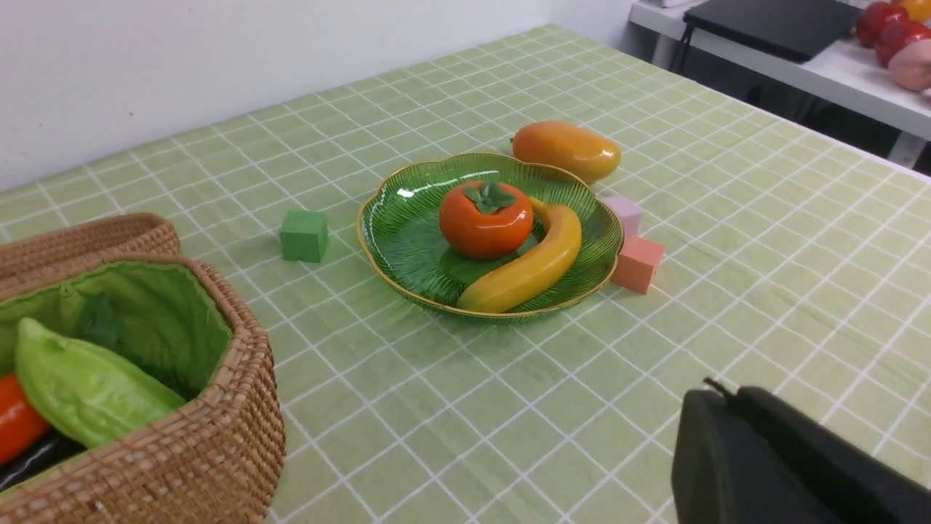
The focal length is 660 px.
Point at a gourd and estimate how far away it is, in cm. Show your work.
Pixel: (910, 64)
Opposite edges: (909, 44), (909, 89)
Apparent size = 89 - 44 = 45 px
Physical size ≈ 6.9 cm
Depth = focal length * physical size / apparent size = 660 * 6.9 / 45 = 101.2 cm
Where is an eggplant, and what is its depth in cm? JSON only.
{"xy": [56, 448], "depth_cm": 39.1}
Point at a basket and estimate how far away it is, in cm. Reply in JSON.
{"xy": [192, 470], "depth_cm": 34.2}
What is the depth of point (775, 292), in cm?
63.9
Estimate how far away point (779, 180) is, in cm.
80.4
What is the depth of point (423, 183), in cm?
68.0
